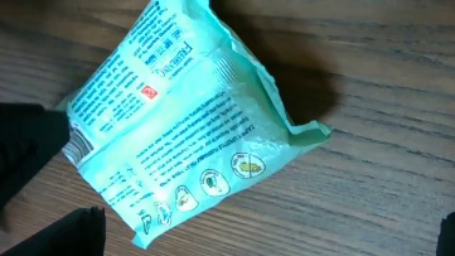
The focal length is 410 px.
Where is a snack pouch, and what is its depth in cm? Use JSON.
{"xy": [183, 131], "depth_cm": 15.2}
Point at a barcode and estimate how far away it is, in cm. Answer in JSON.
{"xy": [77, 148], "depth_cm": 18.1}
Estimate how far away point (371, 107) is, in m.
0.148
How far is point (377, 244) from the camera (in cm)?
17.0
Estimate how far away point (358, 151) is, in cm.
15.7
